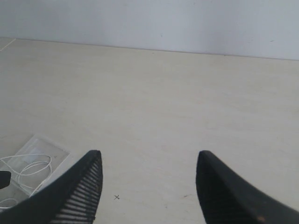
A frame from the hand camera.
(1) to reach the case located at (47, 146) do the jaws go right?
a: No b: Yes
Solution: a
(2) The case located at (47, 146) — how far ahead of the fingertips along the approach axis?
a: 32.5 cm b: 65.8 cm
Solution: a
